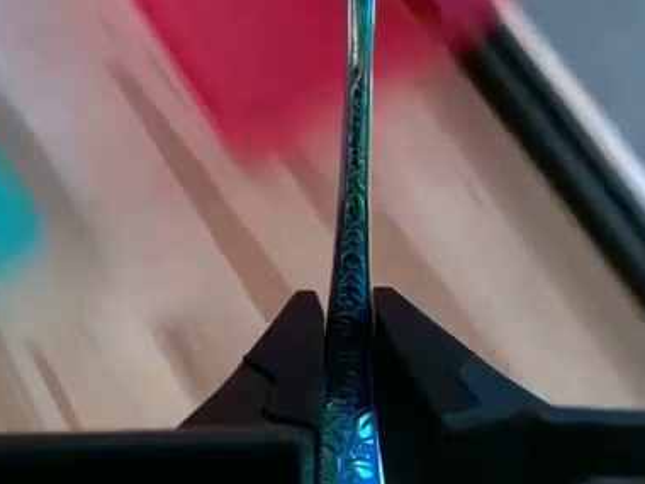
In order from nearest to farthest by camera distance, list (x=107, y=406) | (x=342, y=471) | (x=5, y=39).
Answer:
(x=342, y=471)
(x=107, y=406)
(x=5, y=39)

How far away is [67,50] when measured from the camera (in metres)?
0.247

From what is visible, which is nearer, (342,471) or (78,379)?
(342,471)

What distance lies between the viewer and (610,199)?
0.249 metres

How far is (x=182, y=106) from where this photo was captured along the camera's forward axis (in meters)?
0.249

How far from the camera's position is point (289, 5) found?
0.259 m

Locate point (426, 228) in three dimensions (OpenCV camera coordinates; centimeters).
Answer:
(4.6, -0.6, 25.2)

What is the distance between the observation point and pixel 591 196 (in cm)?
25.0

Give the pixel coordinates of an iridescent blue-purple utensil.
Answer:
(353,170)

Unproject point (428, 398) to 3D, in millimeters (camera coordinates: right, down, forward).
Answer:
(12, 18, 66)

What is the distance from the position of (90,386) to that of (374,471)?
177 millimetres

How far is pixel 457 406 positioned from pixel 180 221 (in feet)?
0.639

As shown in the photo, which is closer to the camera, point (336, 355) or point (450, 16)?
point (336, 355)

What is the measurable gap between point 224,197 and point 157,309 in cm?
5.7

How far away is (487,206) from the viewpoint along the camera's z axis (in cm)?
25.6

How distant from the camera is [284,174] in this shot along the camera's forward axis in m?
0.249

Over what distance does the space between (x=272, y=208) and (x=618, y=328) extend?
6.39 inches

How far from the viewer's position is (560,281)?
25.4 centimetres
